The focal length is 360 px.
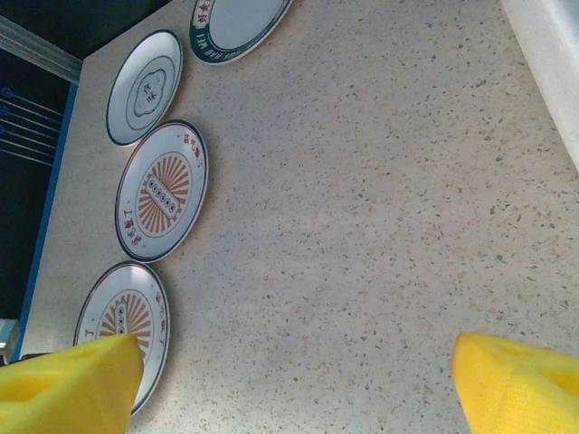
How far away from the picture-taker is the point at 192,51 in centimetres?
48.4

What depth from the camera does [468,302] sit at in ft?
0.761

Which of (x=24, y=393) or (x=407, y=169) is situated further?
(x=407, y=169)

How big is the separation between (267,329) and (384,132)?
0.199 m

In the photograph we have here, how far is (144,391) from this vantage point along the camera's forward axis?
1.266ft

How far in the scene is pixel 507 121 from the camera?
241 millimetres

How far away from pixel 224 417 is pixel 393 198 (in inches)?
9.77

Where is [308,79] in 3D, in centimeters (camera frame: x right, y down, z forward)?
(1.8, -14.2, 35.3)

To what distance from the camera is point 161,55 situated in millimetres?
519

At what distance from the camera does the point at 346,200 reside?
0.300m

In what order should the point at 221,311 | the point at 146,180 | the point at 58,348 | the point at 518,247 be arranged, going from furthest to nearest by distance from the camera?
the point at 58,348
the point at 146,180
the point at 221,311
the point at 518,247

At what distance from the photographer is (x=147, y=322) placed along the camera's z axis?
41.4 centimetres

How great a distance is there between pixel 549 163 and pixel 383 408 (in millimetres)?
198

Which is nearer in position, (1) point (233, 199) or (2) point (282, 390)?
(2) point (282, 390)

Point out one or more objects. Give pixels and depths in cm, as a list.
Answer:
- grey-motif plate (145,87): 52.7 cm
- green-rimmed plate (238,19): 43.2 cm

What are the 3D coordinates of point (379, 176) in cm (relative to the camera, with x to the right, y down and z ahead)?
(7.2, -3.6, 28.7)

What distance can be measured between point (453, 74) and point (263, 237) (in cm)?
21.2

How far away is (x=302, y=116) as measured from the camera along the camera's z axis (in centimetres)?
34.7
